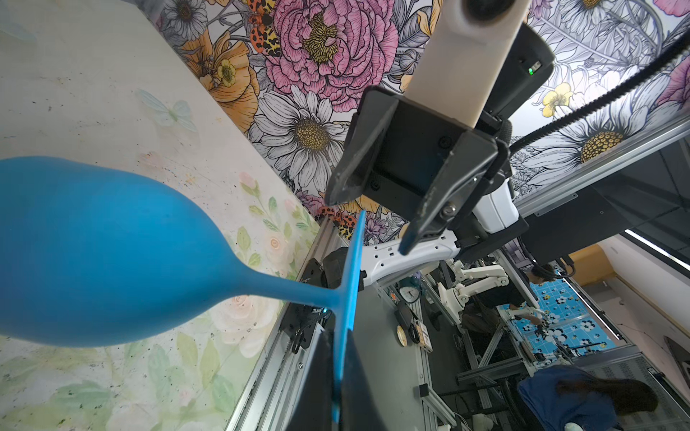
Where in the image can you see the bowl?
[93,253]

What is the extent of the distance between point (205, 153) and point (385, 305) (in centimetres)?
67.0

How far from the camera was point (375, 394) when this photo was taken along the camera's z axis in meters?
0.55

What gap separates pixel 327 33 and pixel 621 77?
67.5cm

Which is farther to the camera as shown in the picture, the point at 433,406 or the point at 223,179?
the point at 433,406

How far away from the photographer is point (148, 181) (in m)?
0.11

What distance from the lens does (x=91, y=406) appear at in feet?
0.76

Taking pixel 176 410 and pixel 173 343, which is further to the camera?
pixel 173 343

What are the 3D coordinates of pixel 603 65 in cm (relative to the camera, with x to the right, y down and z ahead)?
(59.2, -29.4, 53.7)

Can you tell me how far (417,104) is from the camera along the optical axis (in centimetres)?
15.3

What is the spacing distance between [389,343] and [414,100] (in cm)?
70.5

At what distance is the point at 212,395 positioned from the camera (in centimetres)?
31.2

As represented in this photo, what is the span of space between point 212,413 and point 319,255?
0.39 metres

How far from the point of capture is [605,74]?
54.2 centimetres

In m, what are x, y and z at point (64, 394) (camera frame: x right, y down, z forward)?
(-0.251, 0.162, 0.224)

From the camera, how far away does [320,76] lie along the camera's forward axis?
2.146 ft

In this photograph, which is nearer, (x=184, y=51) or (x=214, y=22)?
(x=214, y=22)

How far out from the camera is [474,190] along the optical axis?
16.2 centimetres
